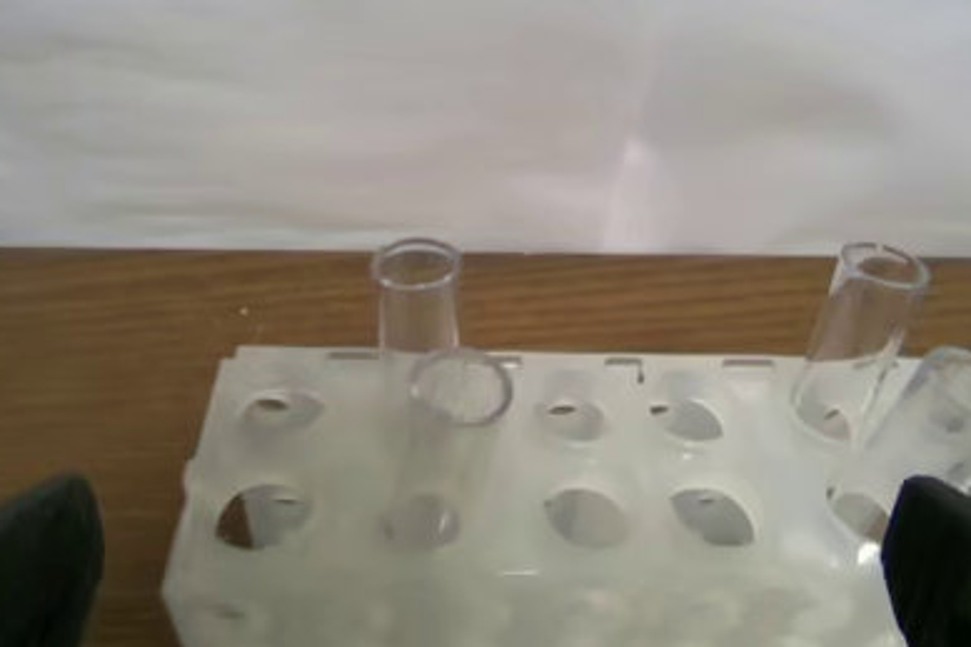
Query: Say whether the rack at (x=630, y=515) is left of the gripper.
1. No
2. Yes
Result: 1.
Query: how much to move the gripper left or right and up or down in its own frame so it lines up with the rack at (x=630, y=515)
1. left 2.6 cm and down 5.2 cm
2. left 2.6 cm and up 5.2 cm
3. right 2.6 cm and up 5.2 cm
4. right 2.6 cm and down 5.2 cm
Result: 4.
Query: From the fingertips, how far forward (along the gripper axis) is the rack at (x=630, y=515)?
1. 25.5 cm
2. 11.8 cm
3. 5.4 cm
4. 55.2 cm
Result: 3.
